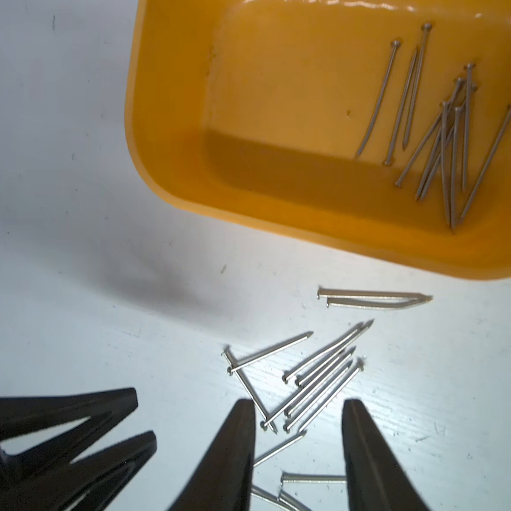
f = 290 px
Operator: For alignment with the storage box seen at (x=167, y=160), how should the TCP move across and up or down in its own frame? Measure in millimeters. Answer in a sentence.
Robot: It's 85 mm to the left and 50 mm up in the gripper's frame.
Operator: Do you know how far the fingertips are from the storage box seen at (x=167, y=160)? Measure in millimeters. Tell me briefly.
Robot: About 162 mm.
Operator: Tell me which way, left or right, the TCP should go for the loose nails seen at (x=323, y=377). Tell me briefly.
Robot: Right.
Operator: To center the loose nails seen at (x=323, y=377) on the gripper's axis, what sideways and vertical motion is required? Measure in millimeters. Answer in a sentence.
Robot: To line the gripper up with the loose nails seen at (x=323, y=377) in its own frame, it should move 19 mm to the right and 94 mm down.
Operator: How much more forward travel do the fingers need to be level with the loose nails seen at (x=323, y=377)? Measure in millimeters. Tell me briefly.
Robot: Looks like 95 mm.
